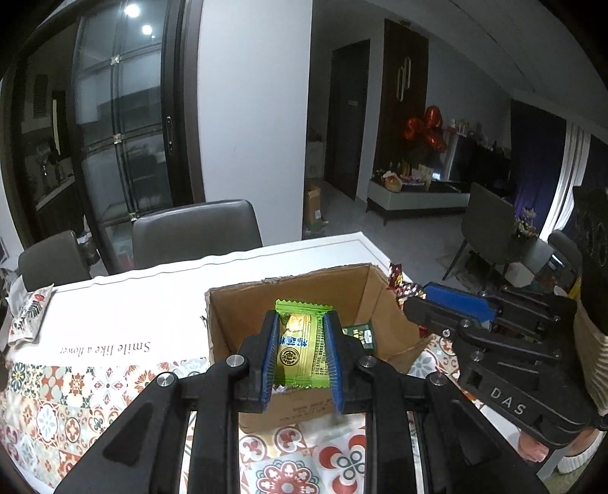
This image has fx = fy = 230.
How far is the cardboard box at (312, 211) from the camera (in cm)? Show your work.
Real span ~ 32.7 cm
Edge pixels: (311, 183), (313, 229)
Span in the image = sqrt((313 - 311)**2 + (229 - 183)**2) = 46 px
Distance from the camera = focal length * real span / span in the image = 230 * 32.7 / 46 = 163.5 cm
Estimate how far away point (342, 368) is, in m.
0.078
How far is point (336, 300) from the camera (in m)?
0.351
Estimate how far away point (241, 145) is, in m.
1.132
